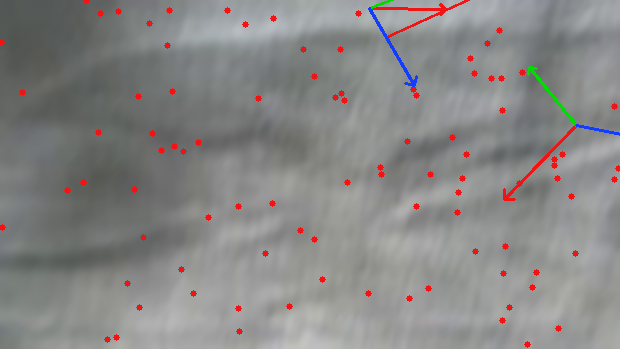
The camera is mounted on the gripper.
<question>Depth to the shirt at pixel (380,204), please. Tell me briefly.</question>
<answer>Somewhere near 13.9 centimetres.</answer>
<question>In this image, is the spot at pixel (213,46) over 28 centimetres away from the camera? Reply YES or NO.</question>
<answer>NO</answer>
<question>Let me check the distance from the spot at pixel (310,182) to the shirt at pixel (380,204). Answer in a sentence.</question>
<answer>They're about 1.3 centimetres apart.</answer>
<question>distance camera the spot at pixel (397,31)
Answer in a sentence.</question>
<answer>The camera is 12.6 centimetres from the spot at pixel (397,31).</answer>
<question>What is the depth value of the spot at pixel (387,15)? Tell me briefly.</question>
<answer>Estimated at 12.5 centimetres.</answer>
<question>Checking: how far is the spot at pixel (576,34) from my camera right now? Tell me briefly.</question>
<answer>About 13.0 centimetres.</answer>
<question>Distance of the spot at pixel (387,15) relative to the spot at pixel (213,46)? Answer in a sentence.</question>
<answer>My estimate is 2.7 centimetres.</answer>
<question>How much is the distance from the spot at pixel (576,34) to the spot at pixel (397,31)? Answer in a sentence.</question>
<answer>It comes to 2.8 centimetres.</answer>
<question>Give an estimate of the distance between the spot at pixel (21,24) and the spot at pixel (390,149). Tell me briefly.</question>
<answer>~6.3 centimetres</answer>
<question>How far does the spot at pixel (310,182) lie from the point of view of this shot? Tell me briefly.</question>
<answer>Depth: 13.6 centimetres.</answer>
